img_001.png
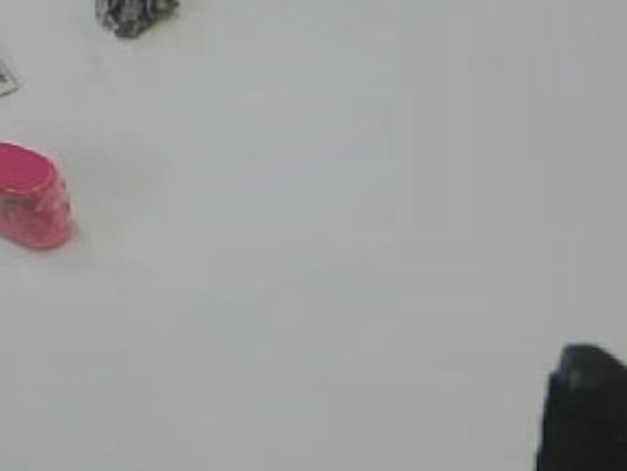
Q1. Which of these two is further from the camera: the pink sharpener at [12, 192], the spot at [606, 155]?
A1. the spot at [606, 155]

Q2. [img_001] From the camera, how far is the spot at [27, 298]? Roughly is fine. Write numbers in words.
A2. three hundred seventy-five millimetres

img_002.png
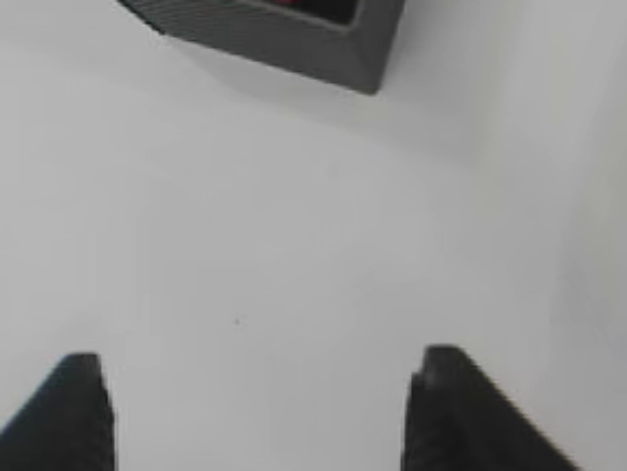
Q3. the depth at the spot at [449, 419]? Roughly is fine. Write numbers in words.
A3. one hundred one millimetres

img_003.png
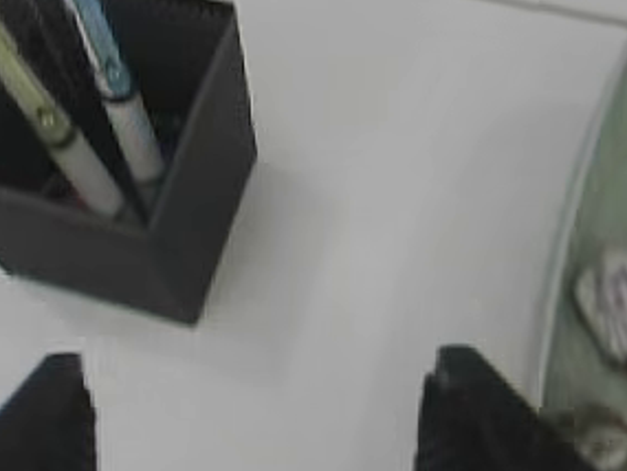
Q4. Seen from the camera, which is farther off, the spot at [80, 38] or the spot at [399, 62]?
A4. the spot at [399, 62]

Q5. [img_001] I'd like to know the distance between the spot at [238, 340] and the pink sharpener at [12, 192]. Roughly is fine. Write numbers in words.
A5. ninety-two millimetres

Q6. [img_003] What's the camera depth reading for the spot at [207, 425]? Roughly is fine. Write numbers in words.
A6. three hundred sixty millimetres

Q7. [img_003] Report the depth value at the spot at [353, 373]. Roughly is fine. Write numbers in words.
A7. three hundred sixty-five millimetres

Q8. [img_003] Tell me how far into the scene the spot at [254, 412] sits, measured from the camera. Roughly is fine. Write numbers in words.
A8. three hundred sixty-two millimetres

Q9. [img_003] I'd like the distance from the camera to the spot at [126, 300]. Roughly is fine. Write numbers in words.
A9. three hundred fifty-seven millimetres

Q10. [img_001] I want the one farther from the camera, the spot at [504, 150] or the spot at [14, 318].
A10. the spot at [504, 150]

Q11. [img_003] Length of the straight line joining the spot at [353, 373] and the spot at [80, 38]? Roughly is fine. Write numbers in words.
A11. one hundred forty-two millimetres

